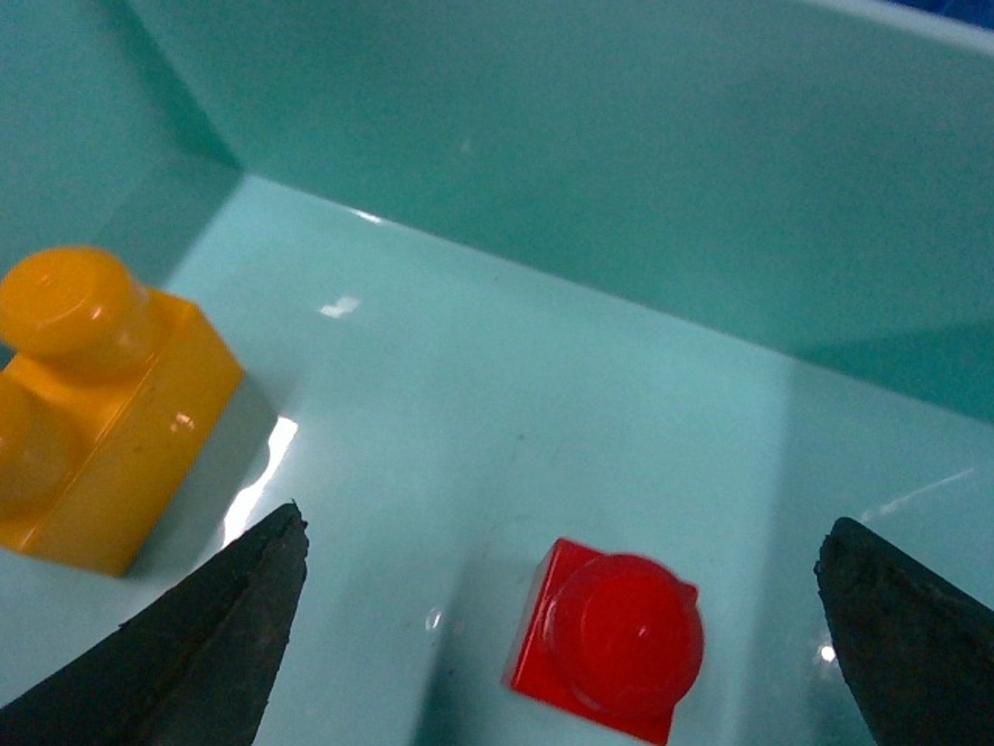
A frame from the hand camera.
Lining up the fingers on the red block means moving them 0.9 cm to the right and 1.8 cm down.
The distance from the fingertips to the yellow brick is 10.2 cm.
